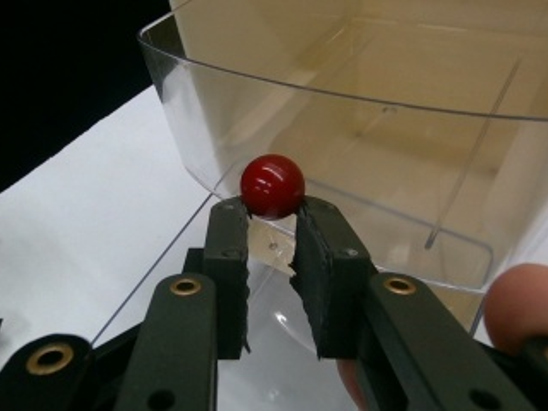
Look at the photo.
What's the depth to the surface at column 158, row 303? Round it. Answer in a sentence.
The camera is separated from the surface at column 158, row 303 by 7 centimetres.
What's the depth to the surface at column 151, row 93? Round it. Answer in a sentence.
The camera is separated from the surface at column 151, row 93 by 41 centimetres.
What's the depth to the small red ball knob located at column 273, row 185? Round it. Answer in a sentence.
The camera is separated from the small red ball knob located at column 273, row 185 by 11 centimetres.
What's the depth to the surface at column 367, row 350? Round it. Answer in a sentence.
The camera is separated from the surface at column 367, row 350 by 8 centimetres.
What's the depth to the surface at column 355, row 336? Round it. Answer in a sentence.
The camera is separated from the surface at column 355, row 336 by 8 centimetres.
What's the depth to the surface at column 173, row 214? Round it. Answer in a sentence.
The camera is separated from the surface at column 173, row 214 by 29 centimetres.
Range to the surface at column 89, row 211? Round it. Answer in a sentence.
The camera is separated from the surface at column 89, row 211 by 30 centimetres.
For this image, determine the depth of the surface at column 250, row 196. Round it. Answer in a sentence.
The surface at column 250, row 196 sits 11 centimetres from the camera.
